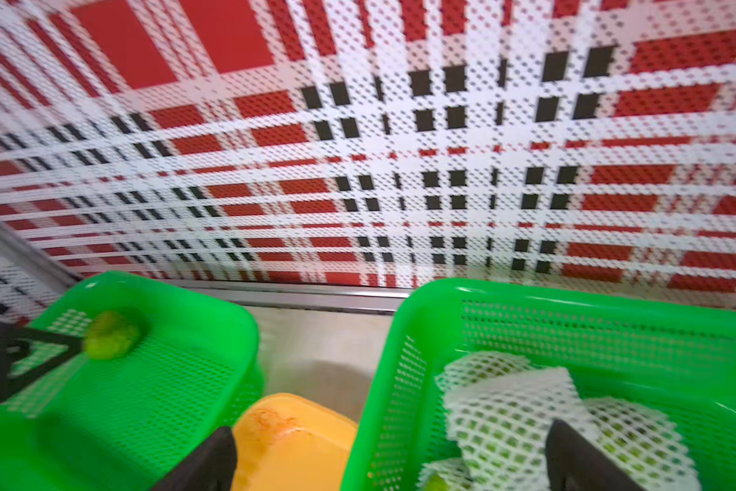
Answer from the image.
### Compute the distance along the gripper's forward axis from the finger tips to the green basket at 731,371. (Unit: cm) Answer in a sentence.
The fingertips would draw even with the green basket at 731,371 after a forward move of 15.8 cm.

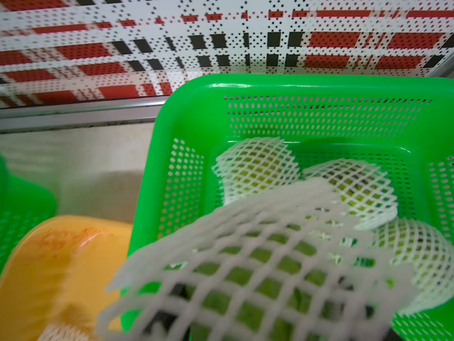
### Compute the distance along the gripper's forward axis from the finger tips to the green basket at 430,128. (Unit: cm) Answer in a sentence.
The fingertips would draw even with the green basket at 430,128 after a forward move of 17.8 cm.

